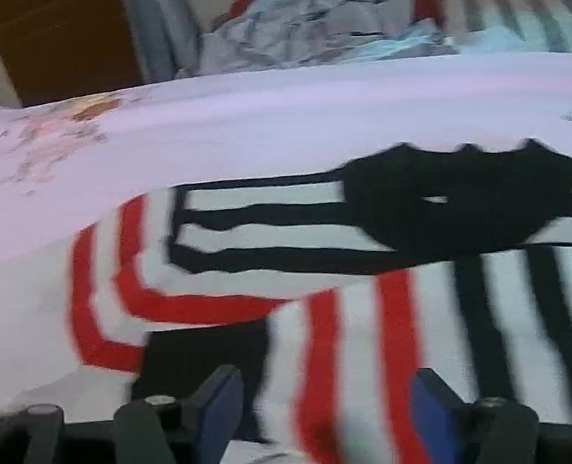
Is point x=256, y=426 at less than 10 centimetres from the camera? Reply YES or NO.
NO
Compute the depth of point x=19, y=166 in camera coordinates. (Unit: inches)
21.6 inches
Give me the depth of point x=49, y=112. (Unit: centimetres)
64.2 centimetres
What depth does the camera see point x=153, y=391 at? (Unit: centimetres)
25.2 centimetres
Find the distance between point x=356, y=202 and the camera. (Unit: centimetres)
33.4 centimetres
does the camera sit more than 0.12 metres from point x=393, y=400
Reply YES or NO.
YES
